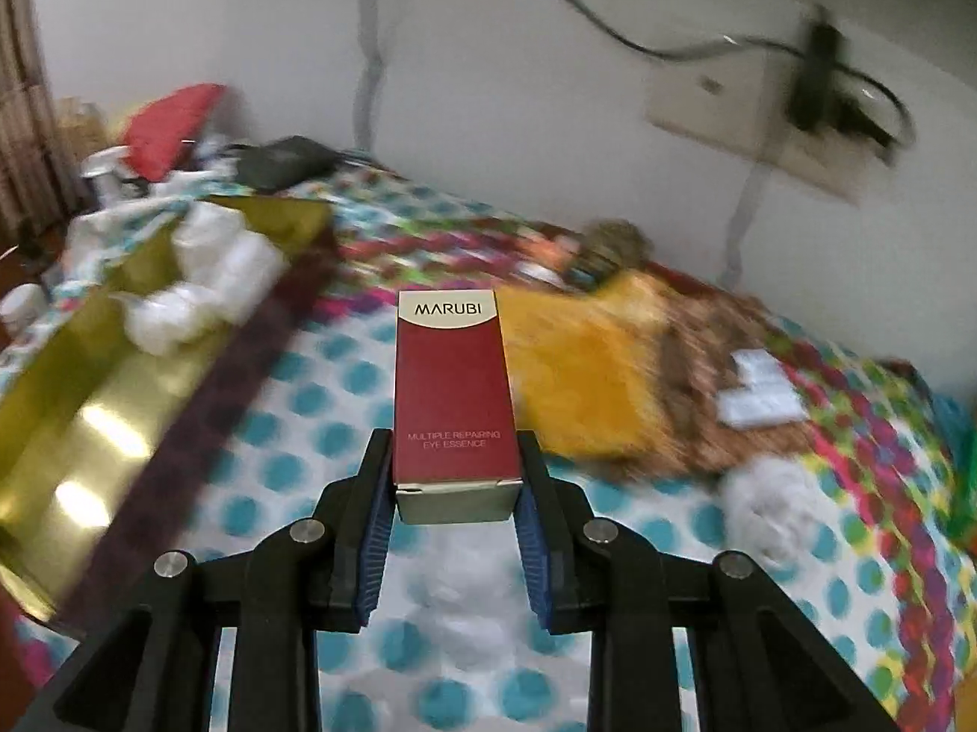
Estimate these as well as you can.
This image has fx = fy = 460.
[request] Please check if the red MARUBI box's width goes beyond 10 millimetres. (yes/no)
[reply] yes
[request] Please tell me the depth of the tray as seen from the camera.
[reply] roughly 238 millimetres
